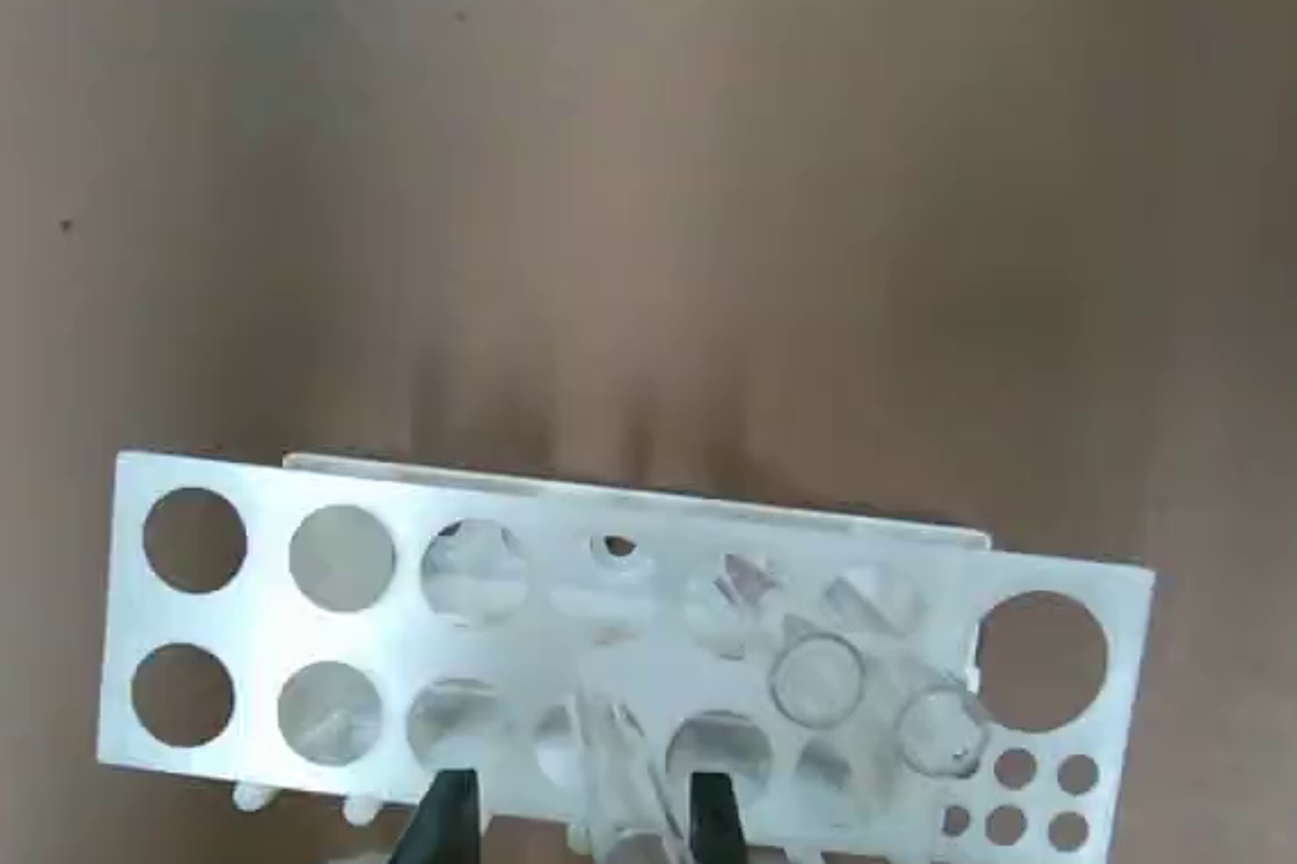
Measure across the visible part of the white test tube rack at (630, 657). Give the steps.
Real span ≈ 22.0 cm
Edge pixels: (111, 613), (1130, 726)
Span in the image = √((1130 − 111)² + (726 − 613)²) = 1025 px
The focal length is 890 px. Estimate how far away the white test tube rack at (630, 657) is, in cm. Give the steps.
Depth = focal length × real span / span in the image = 890 × 22.0 / 1025 = 19.1 cm
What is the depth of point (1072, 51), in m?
0.268
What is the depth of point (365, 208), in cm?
27.5
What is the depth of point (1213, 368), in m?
0.275
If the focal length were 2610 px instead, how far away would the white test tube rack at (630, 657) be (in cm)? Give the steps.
Depth = focal length × real span / span in the image = 2610 × 22.0 / 1025 = 56.0 cm
